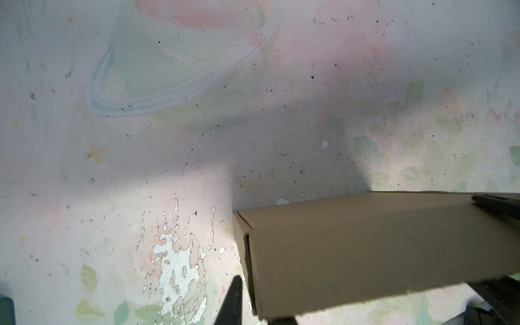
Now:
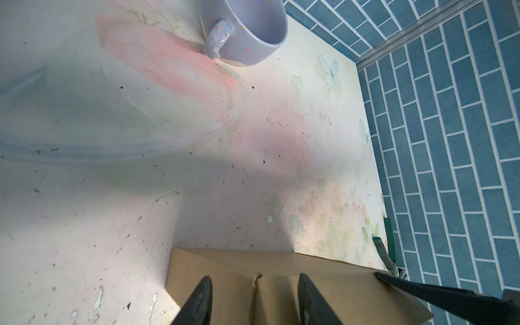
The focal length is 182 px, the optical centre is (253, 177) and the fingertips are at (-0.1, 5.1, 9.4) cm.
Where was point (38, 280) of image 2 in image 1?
[141, 191]
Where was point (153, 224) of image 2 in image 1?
[203, 154]
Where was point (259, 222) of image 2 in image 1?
[310, 148]
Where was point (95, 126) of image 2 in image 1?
[149, 82]
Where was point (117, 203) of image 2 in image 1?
[175, 139]
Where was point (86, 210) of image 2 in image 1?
[156, 146]
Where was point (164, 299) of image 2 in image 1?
[220, 211]
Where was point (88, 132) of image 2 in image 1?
[146, 88]
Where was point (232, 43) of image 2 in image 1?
out of view
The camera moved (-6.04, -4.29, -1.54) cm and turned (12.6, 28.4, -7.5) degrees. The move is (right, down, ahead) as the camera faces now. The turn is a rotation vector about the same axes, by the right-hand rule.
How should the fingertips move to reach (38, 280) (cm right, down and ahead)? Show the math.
In image 1: (141, 191)
Lens distortion: small
With the camera's turn undone = (141, 191) rotated by (-12.6, -28.4, 7.5) degrees = (-82, 223)
Parallax in x = -82 - 38 = -120 px
Pixels from centre = -82 - 253 = -335 px
Depth = (focal length * move right - pixels from centre * move ahead) / parallax = (182 * (-6.04) - (-335) * (-1.54)) / (-120) = (-1099.28 - 515.9) / (-120) = -1615.18 / (-120) = 13.5 cm
Right of the camera: about -16.0 cm
Down from the camera: about 7.1 cm
From the fingertips = (right, down, depth) - fingertips = (-16.0, 7.1, 13.5) - (-0.1, 5.1, 9.4) = (-15.9, 2.0, 4.1) cm
Between the fingers? no
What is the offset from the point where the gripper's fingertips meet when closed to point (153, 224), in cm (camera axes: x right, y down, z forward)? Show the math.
In image 1: (203, 154)
Lens distortion: small
With the camera's turn undone = (203, 154) rotated by (-12.6, -28.4, 7.5) degrees = (82, 178)
Parallax in x = 82 - 153 = -71 px
Pixels from centre = 82 - 253 = -171 px
Depth = (focal length * move right - pixels from centre * move ahead) / parallax = (182 * (-6.04) - (-171) * (-1.54)) / (-71) = (-1099.28 - 263.34) / (-71) = -1362.62 / (-71) = 19.2 cm
Right of the camera: about -10.4 cm
Down from the camera: about 4.6 cm
From the fingertips = (right, down, depth) - fingertips = (-10.4, 4.6, 19.2) - (-0.1, 5.1, 9.4) = (-10.3, -0.5, 9.8) cm
Between the fingers? no
